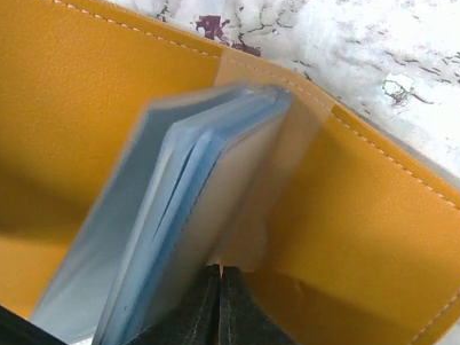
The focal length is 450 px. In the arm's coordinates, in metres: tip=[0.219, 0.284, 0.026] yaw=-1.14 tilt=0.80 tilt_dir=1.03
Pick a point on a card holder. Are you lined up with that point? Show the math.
Card holder: pixel (42, 134)
Where the gripper would land if it went straight down: (240, 265)
Offset right in the image ≈ -0.026 m
Offset up in the image ≈ 0.048 m
Image right, in the arm's axes = (cos(yaw), sin(yaw)) = (cos(-1.14), sin(-1.14)) = (0.418, -0.909)
Image up, in the arm's axes = (-sin(yaw), cos(yaw)) = (0.909, 0.418)
Move = offset right × image right + offset up × image up = -0.026 × (0.418, -0.909) + 0.048 × (0.909, 0.418) = (0.033, 0.044) m
Target = tip + move = (0.219, 0.284) + (0.033, 0.044) = (0.252, 0.328) m
Length of the move = √(0.033² + 0.044²) = 0.055 m
Lined up (within 0.02 m)? 0.055 ≥ 0.02, so no
